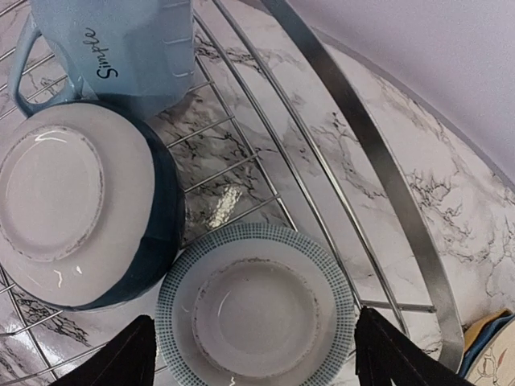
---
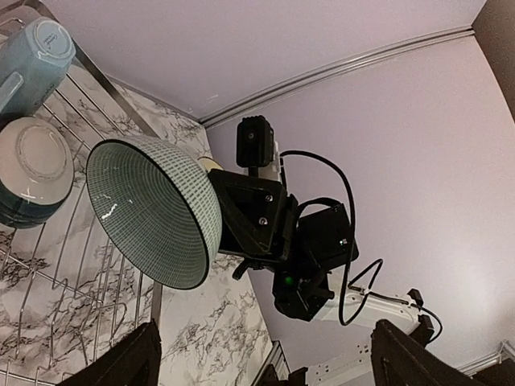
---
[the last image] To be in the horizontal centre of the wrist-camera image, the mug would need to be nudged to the right.
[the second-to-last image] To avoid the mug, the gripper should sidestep right.
